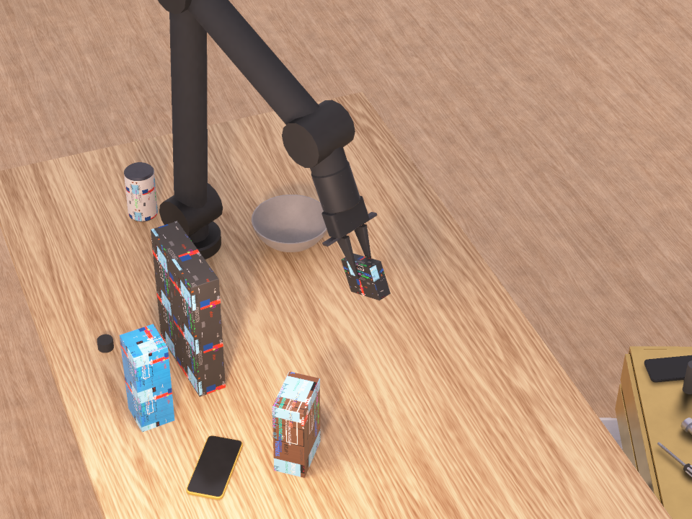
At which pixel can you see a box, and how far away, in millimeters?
(367,278), 2820 millimeters

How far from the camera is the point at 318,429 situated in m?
2.754

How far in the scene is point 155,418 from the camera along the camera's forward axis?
2795 millimetres

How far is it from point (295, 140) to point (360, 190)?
27.33 inches

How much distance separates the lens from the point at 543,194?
16.088 feet

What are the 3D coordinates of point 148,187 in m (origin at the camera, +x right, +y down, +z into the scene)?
(-0.433, -0.159, 3.226)

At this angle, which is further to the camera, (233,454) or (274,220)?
(274,220)

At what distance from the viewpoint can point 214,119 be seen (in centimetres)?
521.8

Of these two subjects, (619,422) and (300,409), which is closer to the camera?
(300,409)

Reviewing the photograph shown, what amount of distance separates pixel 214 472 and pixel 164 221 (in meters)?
0.666

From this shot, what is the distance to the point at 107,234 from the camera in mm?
3249

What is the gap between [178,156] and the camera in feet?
9.927

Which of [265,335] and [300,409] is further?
[265,335]

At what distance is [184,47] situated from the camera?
111.52 inches

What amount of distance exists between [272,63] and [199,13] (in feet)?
0.553

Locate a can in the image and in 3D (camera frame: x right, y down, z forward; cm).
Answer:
(140, 192), at (-44.9, -14.8, 322.6)

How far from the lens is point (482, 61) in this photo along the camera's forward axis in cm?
552.0

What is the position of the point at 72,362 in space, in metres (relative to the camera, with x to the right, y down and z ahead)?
(-0.546, 0.205, 2.944)

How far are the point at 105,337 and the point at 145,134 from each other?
2267 millimetres
